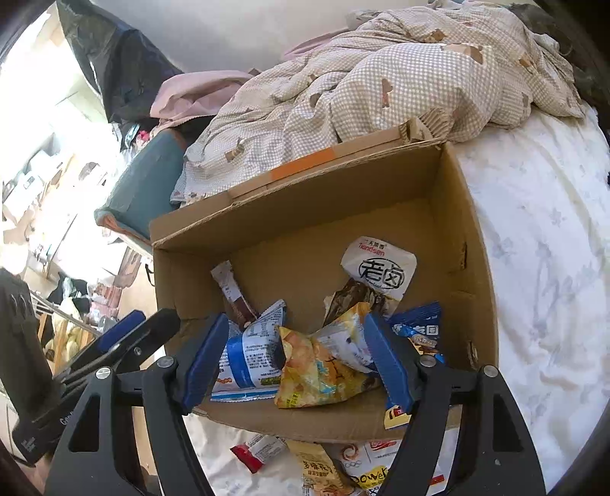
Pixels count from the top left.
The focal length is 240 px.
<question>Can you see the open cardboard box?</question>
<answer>yes</answer>
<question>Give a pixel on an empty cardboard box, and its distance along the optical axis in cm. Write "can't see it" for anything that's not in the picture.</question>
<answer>can't see it</answer>
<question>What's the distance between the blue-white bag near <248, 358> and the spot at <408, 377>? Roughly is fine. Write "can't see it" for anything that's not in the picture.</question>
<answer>around 17 centimeters</answer>
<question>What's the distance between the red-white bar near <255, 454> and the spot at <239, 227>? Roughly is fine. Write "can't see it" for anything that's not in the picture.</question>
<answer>around 25 centimeters</answer>
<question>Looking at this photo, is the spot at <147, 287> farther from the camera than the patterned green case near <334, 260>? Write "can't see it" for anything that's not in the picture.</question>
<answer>can't see it</answer>
